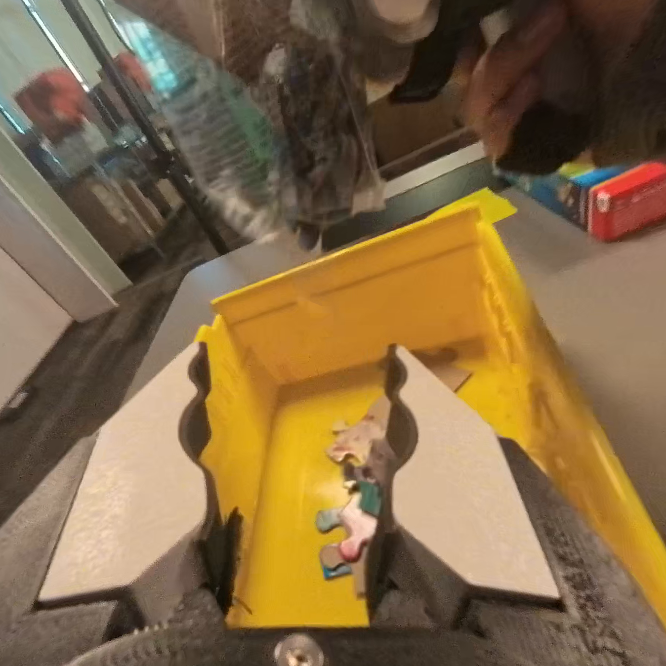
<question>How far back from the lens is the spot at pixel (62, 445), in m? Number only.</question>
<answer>1.81</answer>
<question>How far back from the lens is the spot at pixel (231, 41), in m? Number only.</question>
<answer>0.16</answer>
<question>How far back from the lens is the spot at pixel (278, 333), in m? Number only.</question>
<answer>0.34</answer>
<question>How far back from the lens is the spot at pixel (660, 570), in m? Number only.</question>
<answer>0.10</answer>
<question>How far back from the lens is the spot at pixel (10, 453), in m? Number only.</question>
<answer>1.96</answer>
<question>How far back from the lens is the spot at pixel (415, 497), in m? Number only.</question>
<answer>0.07</answer>
